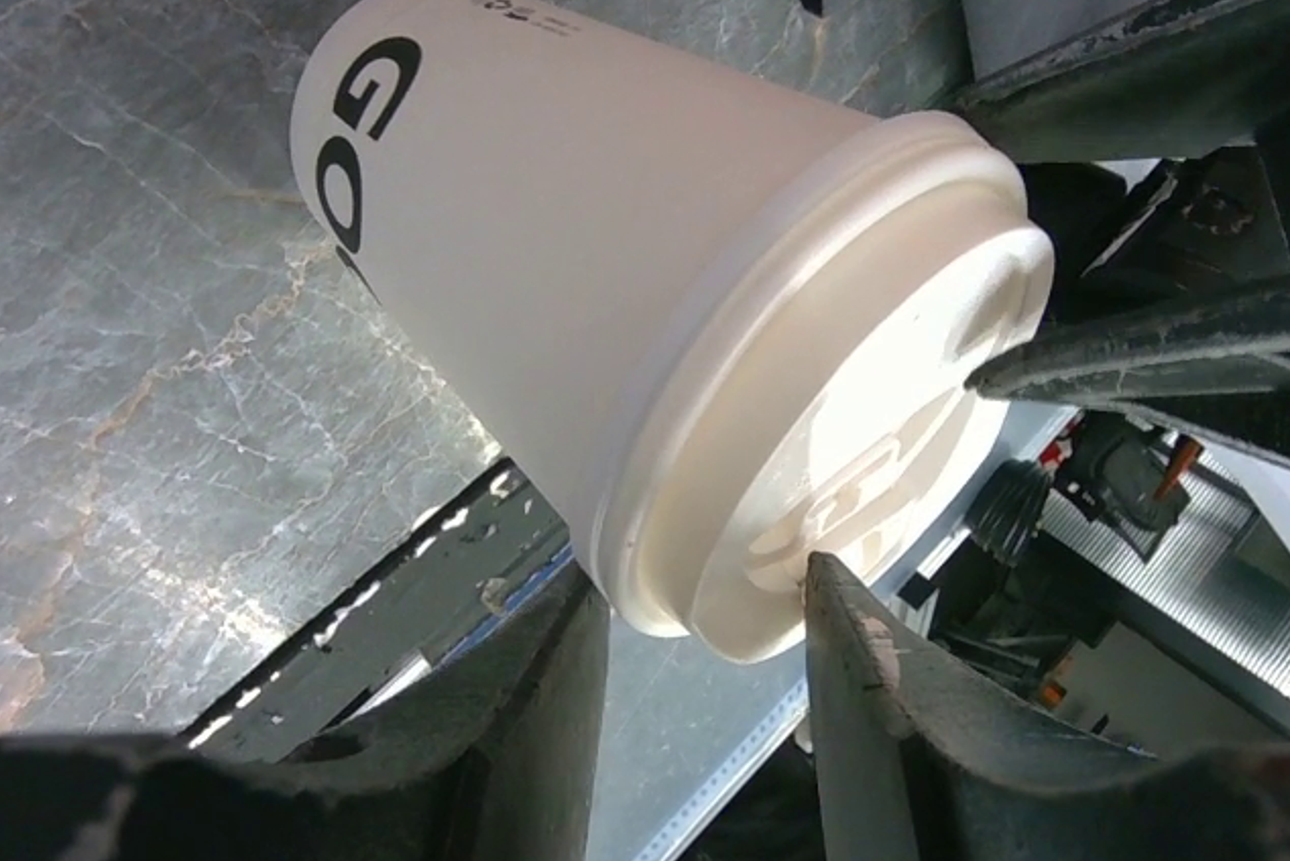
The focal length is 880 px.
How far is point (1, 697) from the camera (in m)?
0.188
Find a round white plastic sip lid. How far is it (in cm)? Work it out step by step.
Position in the image: (835, 440)
Endpoints: (647, 630), (1020, 187)
Apparent span = √((1020 − 647)² + (630 − 187)²) = 579 px
Physical span ≈ 7.9 cm
Depth = focal length × physical span ÷ apparent span = 880 × 7.9 ÷ 579 = 12.0 cm
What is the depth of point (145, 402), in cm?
17.4
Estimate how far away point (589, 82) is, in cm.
12.8
